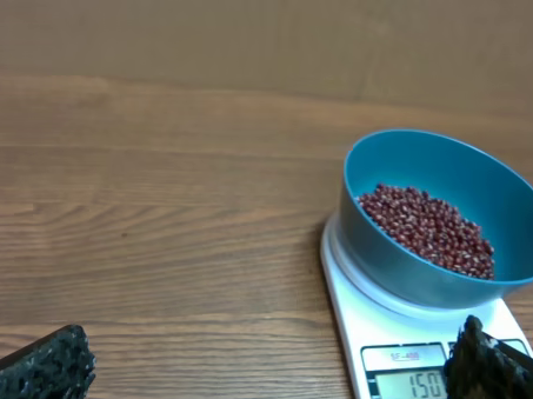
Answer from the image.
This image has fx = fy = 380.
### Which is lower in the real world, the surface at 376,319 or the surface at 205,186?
The surface at 205,186.

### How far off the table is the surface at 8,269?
0 cm.

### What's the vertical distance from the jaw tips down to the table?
18 cm.

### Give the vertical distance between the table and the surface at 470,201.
6 cm.

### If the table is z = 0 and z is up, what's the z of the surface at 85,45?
4 cm.

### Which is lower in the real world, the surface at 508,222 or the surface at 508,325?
The surface at 508,325.

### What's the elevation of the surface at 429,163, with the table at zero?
8 cm.

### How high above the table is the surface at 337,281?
2 cm.

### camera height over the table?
27 cm.

